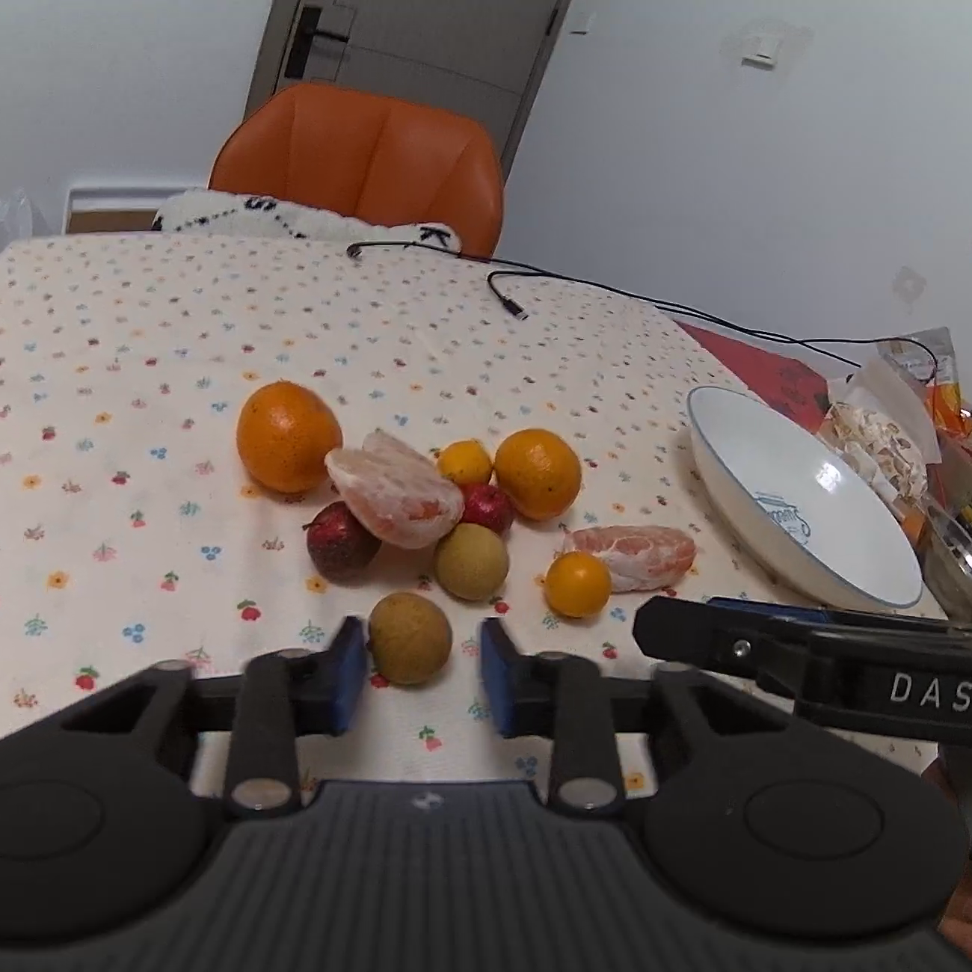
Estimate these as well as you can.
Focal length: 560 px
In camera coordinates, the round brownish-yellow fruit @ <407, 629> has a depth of 15.5 centimetres.
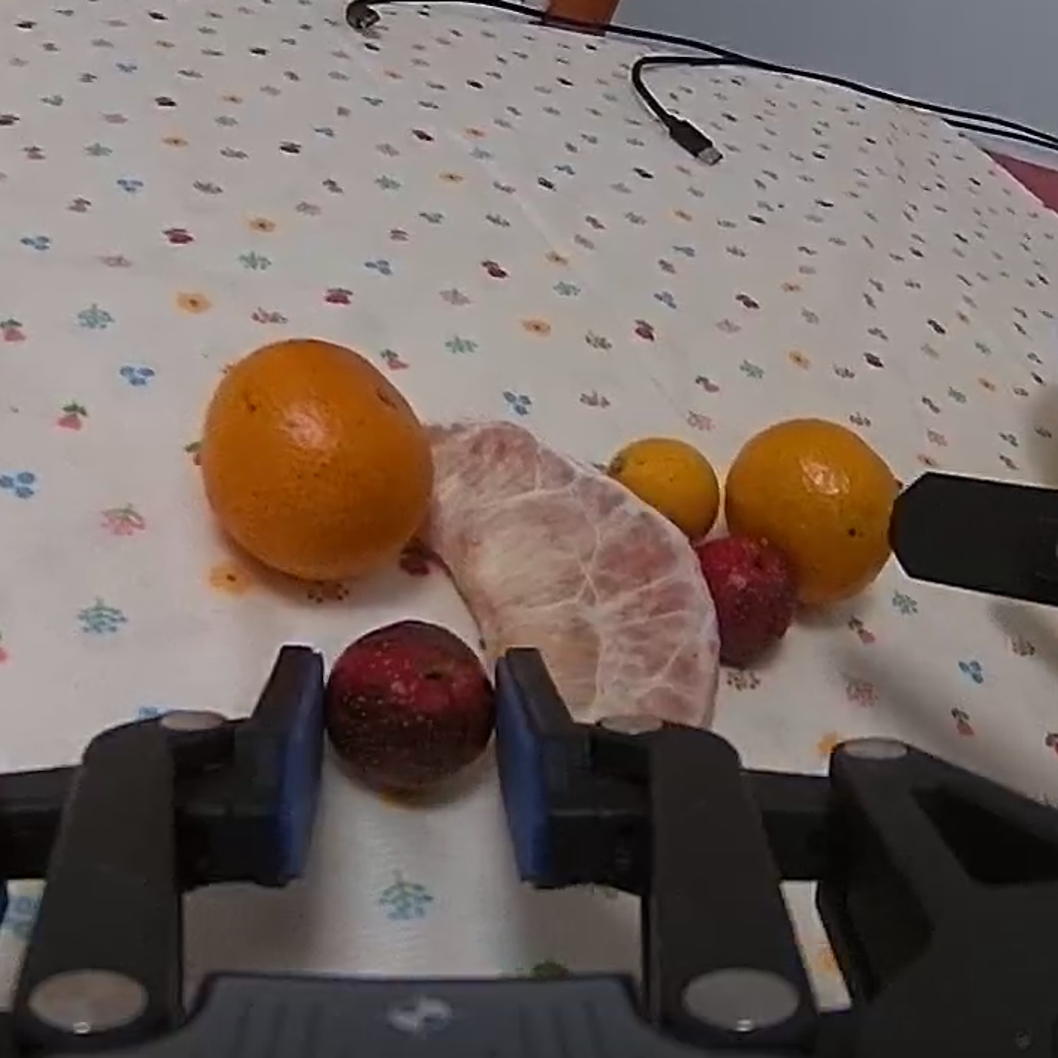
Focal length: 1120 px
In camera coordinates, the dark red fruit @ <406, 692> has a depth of 14.7 centimetres.
